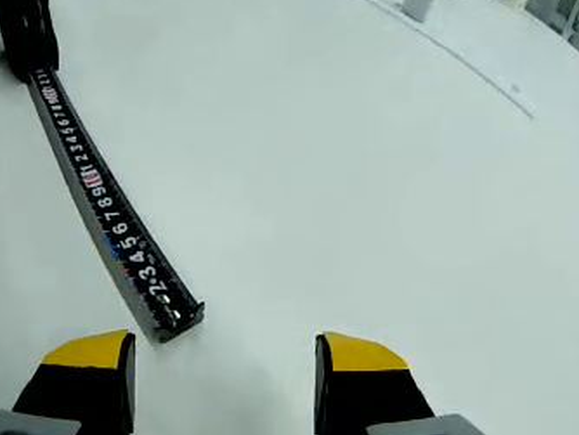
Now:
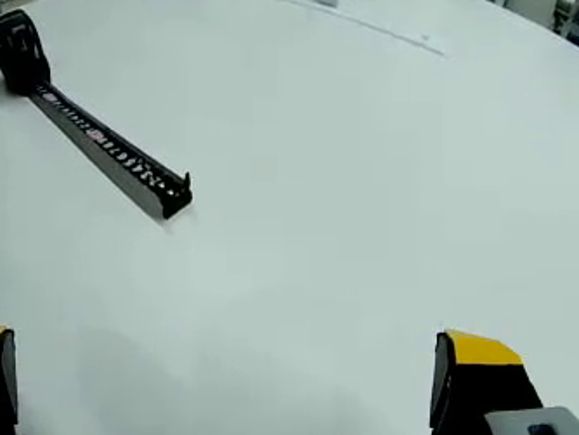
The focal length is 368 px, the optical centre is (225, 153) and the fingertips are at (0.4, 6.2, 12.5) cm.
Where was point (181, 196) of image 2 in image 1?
[181, 312]
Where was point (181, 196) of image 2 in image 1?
[181, 312]
